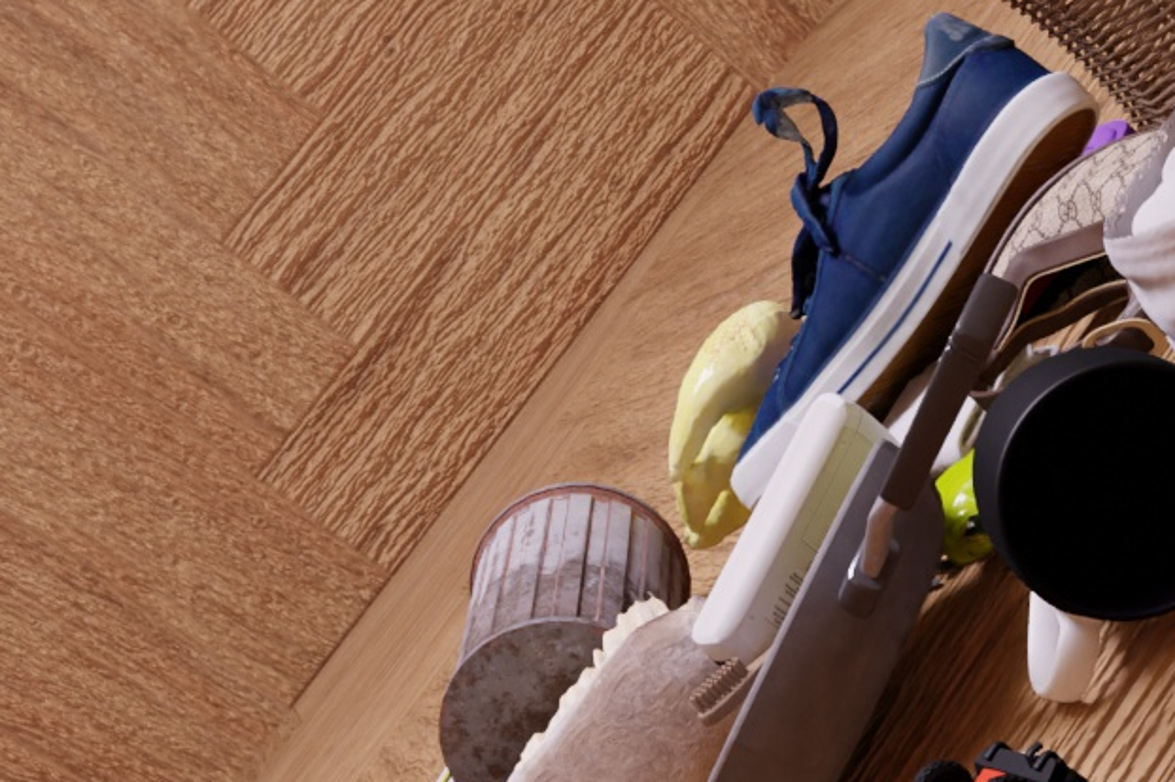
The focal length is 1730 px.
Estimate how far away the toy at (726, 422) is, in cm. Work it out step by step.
Edge pixels: (755, 301), (689, 546)
True size across the view ≈ 14.9 cm
Size in pixels = sqrt((755 - 689)^2 + (546 - 301)^2) = 254 px
Depth = focal length * true size / size in pixels = 1730 * 14.9 / 254 = 101.5 cm
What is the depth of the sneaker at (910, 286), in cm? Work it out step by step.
Edge pixels: (1039, 64), (735, 493)
True size across the view ≈ 27.2 cm
Size in pixels = sqrt((1039 - 735)^2 + (493 - 64)^2) = 526 px
Depth = focal length * true size / size in pixels = 1730 * 27.2 / 526 = 89.5 cm
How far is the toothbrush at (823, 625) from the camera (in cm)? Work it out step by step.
Edge pixels: (928, 482), (735, 737)
True size across the view ≈ 14.4 cm
Size in pixels = sqrt((928 - 735)^2 + (737 - 482)^2) = 320 px
Depth = focal length * true size / size in pixels = 1730 * 14.4 / 320 = 77.8 cm
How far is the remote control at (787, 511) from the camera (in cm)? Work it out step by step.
Edge pixels: (856, 404), (713, 661)
True size across the view ≈ 13.5 cm
Size in pixels = sqrt((856 - 713)^2 + (661 - 404)^2) = 294 px
Depth = focal length * true size / size in pixels = 1730 * 13.5 / 294 = 79.4 cm
